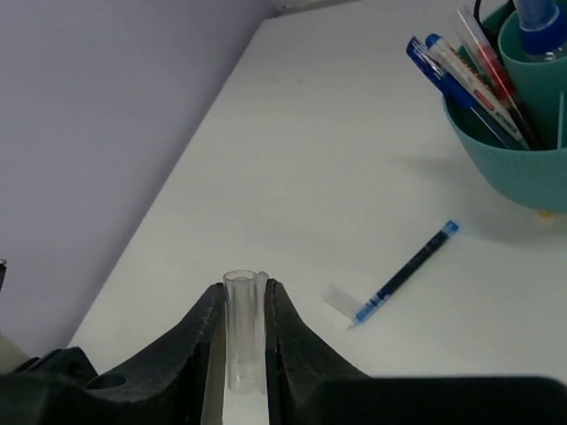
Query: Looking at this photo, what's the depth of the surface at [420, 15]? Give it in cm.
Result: 54.3 cm.
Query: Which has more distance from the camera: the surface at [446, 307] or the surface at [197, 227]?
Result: The surface at [197, 227].
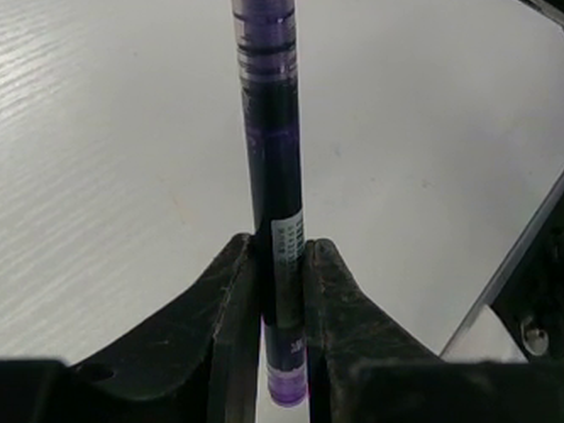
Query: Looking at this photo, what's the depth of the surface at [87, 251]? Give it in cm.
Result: 30.3 cm.
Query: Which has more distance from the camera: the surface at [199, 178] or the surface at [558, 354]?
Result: The surface at [558, 354].
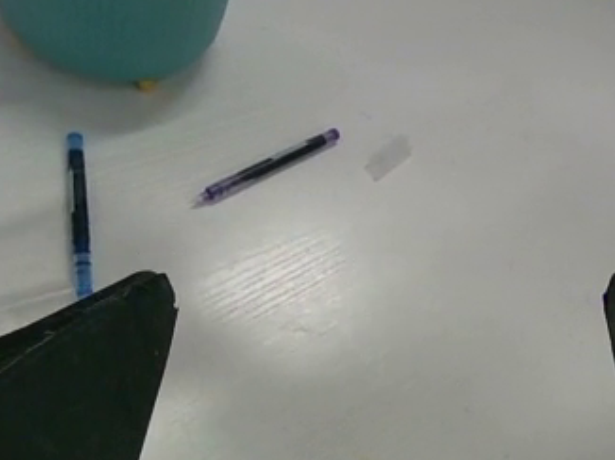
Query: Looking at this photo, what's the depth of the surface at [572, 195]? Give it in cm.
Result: 57.1 cm.
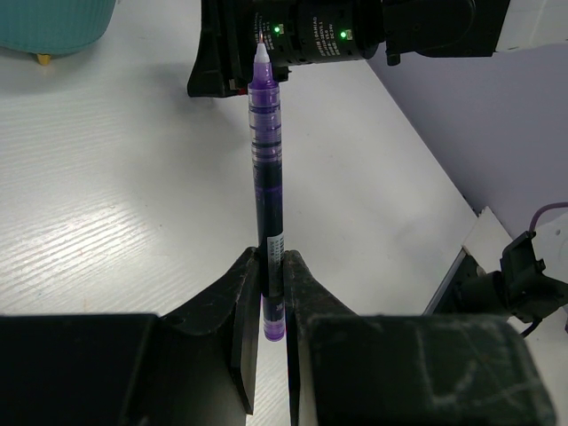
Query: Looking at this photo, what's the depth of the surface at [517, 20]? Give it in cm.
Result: 21.7 cm.
